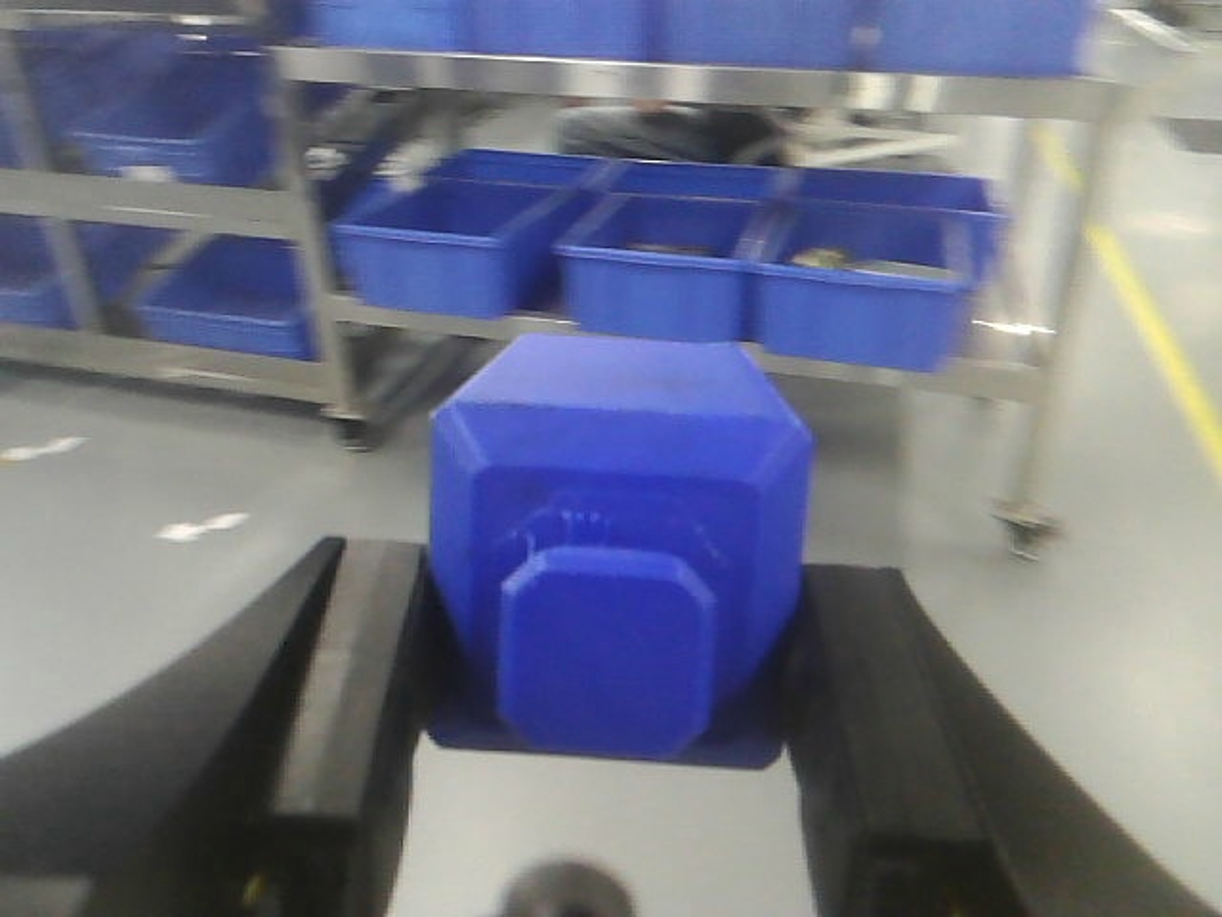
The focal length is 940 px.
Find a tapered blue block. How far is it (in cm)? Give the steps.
Pixel: (621, 497)
Edges: (430, 535), (800, 558)
Apparent size = √((800 - 430)² + (558 - 535)²) = 371 px
Physical size ≈ 4.2 cm
Distance from the camera = focal length × physical size / apparent size = 940 × 4.2 / 371 = 10.6 cm
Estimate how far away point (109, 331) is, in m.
2.33
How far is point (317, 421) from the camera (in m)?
2.24
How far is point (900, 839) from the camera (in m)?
0.07
